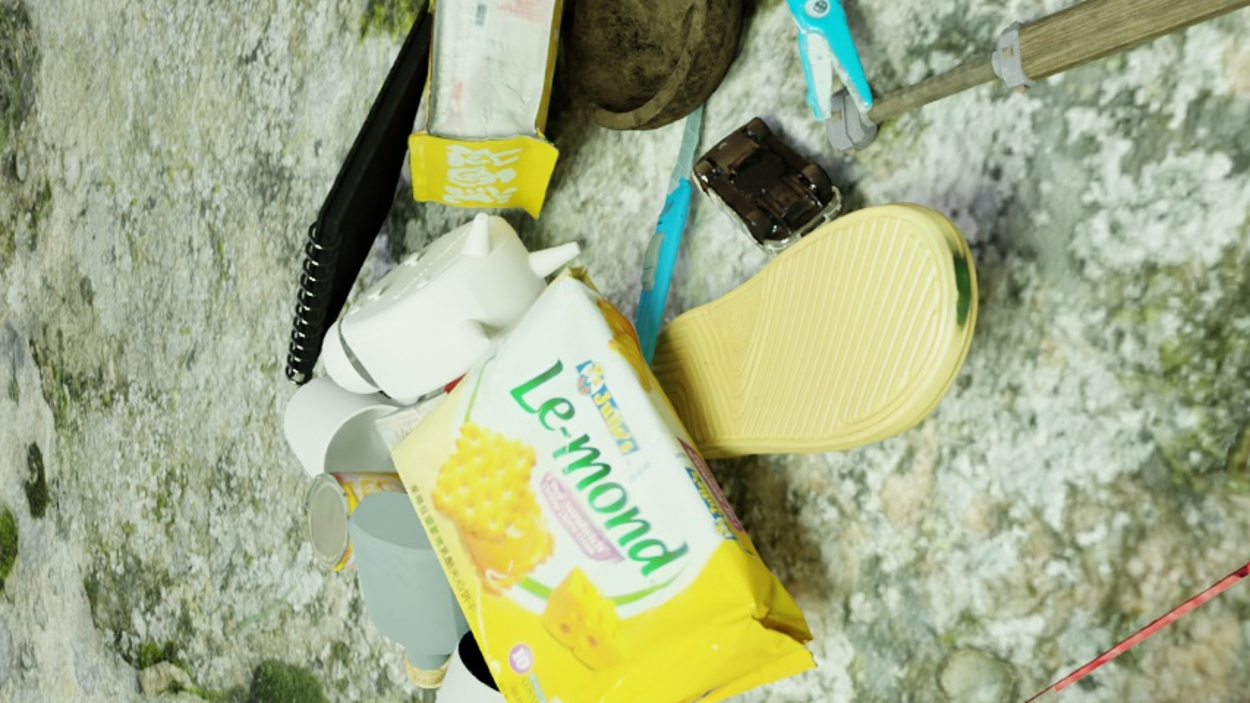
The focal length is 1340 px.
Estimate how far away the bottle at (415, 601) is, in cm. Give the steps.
Edges: (362, 500), (439, 671)
True size: about 12.3 cm
Apparent size = sqrt((439 - 362)^2 + (671 - 500)^2) = 188 px
Depth = focal length * true size / apparent size = 1340 * 12.3 / 188 = 87.7 cm
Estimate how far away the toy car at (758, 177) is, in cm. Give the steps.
Edges: (722, 139), (815, 228)
True size: about 6.7 cm
Apparent size = sqrt((815 - 722)^2 + (228 - 139)^2) = 129 px
Depth = focal length * true size / apparent size = 1340 * 6.7 / 129 = 69.6 cm
